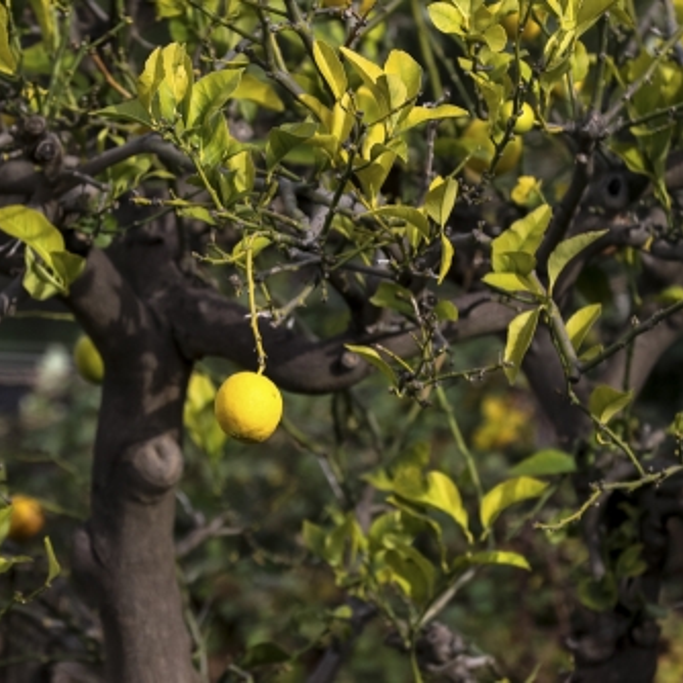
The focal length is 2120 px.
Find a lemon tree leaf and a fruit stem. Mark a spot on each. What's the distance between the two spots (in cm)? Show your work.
Lemon tree leaf: pixel (520, 340), depth ≈ 189.0 cm
Fruit stem: pixel (252, 305), depth ≈ 175.4 cm
Gap in the image plane ≈ 23.4 cm
Depth gap = 189.0 − 175.4 = 13.6 cm
Distance = √(gap in the image plane² + depth gap²) = √(23.4² + 13.6²) = 27.1 cm
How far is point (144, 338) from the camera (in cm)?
229.2
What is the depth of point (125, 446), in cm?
231.8
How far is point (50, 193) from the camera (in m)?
2.107
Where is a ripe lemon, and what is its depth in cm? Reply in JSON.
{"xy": [248, 407], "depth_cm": 182.1}
